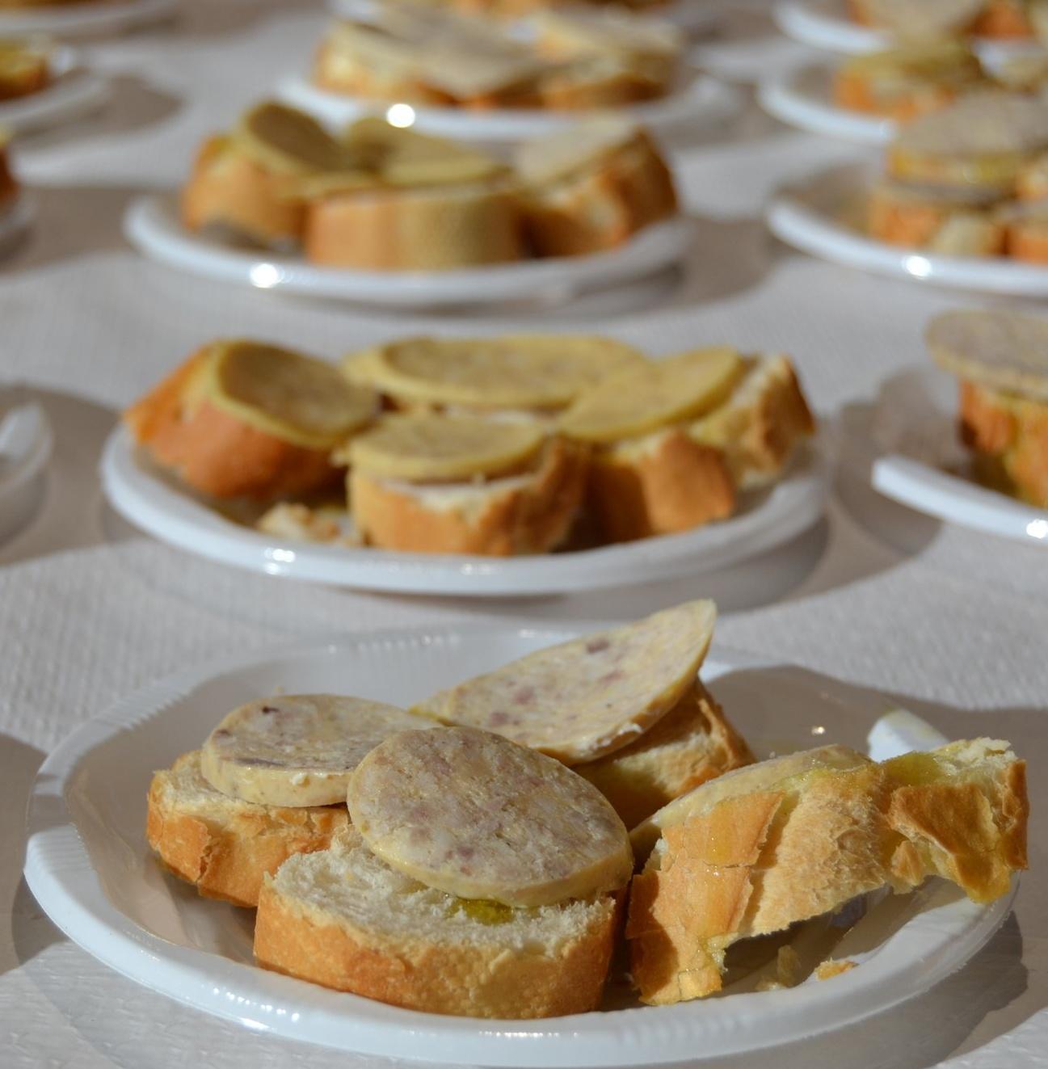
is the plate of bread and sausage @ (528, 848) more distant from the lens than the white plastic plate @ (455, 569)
No

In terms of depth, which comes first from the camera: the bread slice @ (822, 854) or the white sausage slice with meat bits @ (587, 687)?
The bread slice

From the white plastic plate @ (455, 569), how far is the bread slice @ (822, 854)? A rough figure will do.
18 centimeters

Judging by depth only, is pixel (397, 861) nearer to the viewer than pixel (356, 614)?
Yes

